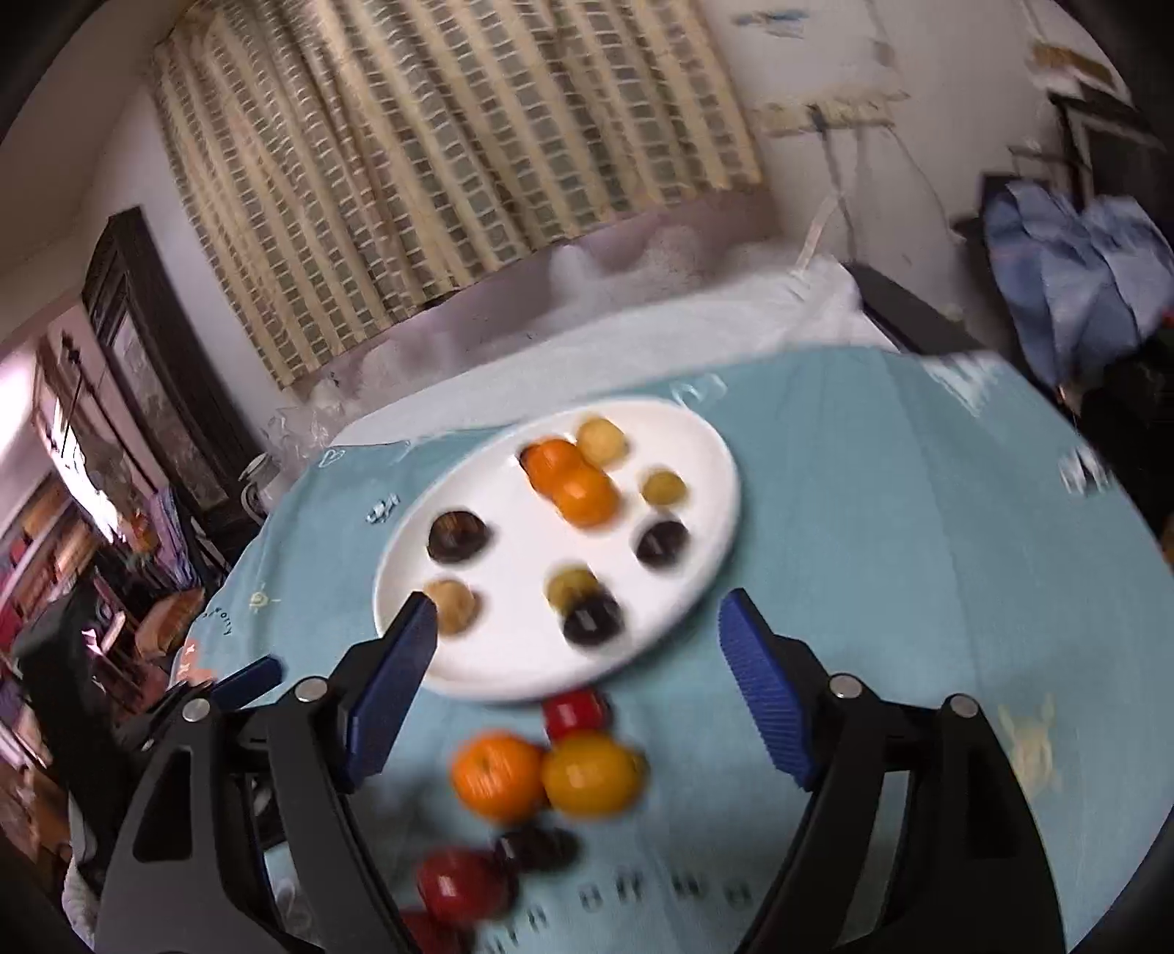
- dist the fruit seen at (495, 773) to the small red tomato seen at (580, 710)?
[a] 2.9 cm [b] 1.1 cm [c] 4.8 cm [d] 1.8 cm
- c
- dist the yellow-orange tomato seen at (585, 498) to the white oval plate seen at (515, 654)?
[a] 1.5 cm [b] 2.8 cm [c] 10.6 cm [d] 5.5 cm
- c
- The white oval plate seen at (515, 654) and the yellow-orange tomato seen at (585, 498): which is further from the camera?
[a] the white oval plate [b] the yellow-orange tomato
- b
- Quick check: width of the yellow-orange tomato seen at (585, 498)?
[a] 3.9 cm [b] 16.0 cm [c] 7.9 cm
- a
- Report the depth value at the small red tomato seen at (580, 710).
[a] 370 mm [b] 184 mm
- b
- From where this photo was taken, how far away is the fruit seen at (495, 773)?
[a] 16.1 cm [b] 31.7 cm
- a
